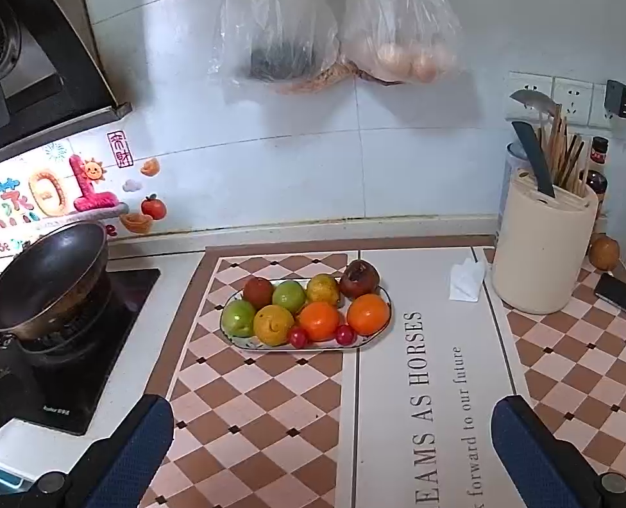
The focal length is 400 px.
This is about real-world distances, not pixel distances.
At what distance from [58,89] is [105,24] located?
0.475 ft

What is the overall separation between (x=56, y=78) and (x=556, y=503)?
2.576 feet

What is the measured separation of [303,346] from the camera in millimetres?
569

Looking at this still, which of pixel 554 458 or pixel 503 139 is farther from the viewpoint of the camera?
pixel 503 139

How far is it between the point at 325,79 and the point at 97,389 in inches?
24.89

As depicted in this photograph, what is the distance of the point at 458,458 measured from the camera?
42.3cm

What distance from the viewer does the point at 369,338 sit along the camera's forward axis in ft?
1.868

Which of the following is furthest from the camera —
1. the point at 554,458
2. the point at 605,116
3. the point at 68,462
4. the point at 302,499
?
the point at 605,116

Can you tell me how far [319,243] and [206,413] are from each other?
41.9 centimetres

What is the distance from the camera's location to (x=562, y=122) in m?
0.486

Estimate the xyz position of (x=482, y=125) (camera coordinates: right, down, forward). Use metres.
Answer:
(0.301, -0.236, 0.641)

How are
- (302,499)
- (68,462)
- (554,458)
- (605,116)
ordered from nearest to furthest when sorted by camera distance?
(554,458)
(302,499)
(68,462)
(605,116)

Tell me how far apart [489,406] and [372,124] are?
0.495 m

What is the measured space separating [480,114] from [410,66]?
8.07 inches

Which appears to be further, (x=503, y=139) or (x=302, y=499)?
(x=503, y=139)

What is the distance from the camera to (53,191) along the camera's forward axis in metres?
0.795

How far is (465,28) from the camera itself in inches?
21.06

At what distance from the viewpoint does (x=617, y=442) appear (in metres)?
0.376

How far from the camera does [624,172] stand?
0.634 meters

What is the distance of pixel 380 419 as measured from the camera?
487 mm

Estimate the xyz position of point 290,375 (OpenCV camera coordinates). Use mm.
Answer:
(-34, 179, 565)

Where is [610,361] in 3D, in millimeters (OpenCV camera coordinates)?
(470, 161, 480)

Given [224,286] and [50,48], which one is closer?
[50,48]
